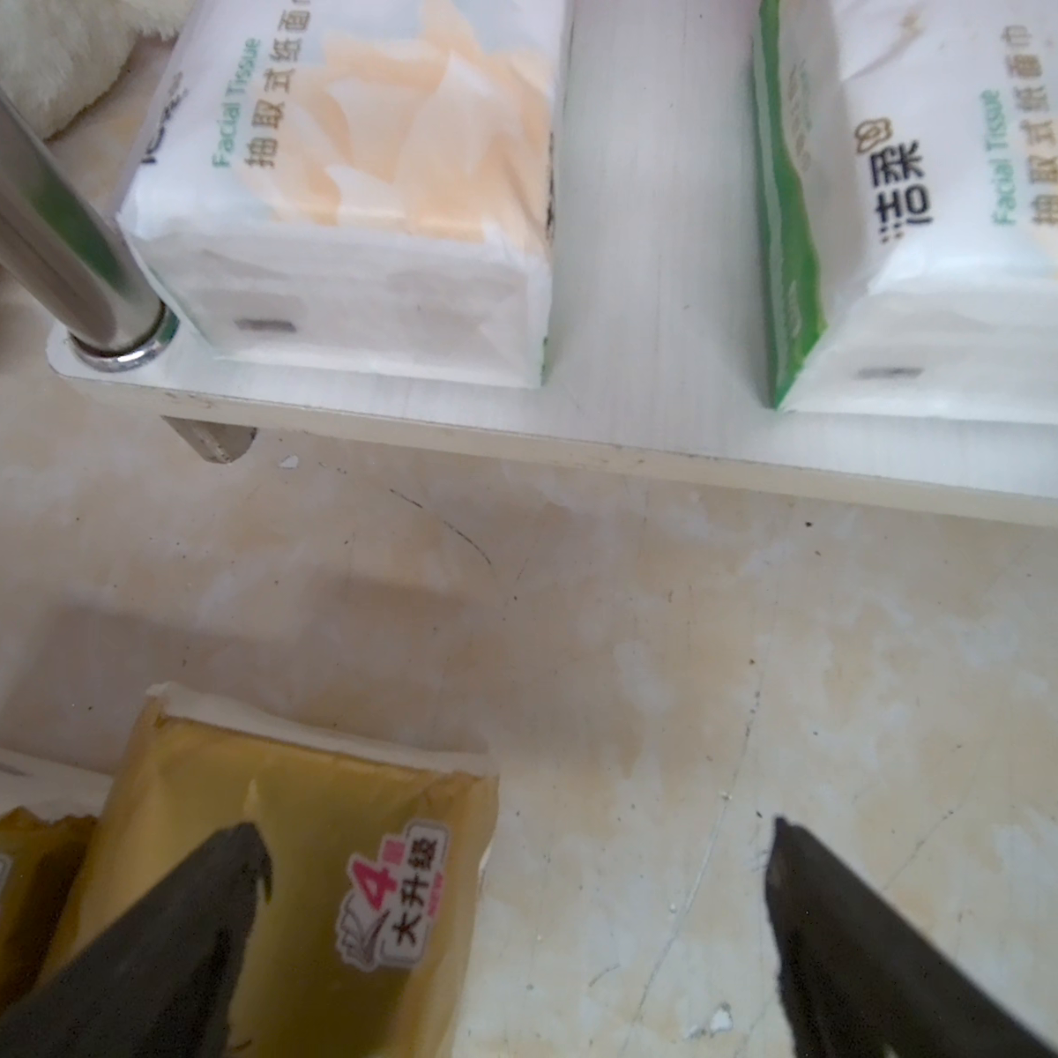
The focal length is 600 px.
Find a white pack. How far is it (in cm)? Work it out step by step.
Pixel: (334, 207)
Endpoints: (135, 167), (550, 193)
Span in pixels = √((550 − 135)² + (193 − 167)²) = 416 px
Actual span ≈ 8.3 cm
Distance from the camera = focal length × actual span / span in pixels = 600 × 8.3 / 416 = 12.0 cm
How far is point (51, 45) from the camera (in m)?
0.24
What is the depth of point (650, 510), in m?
0.23
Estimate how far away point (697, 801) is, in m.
0.19
